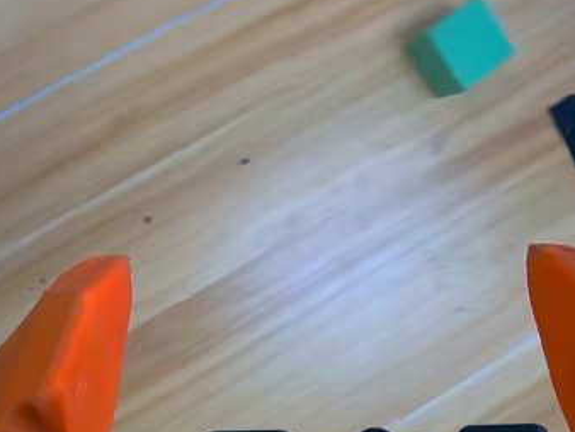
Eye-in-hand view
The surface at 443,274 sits 42.8cm from the camera.
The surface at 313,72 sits 40.6cm from the camera.
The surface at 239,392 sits 41.0cm from the camera.
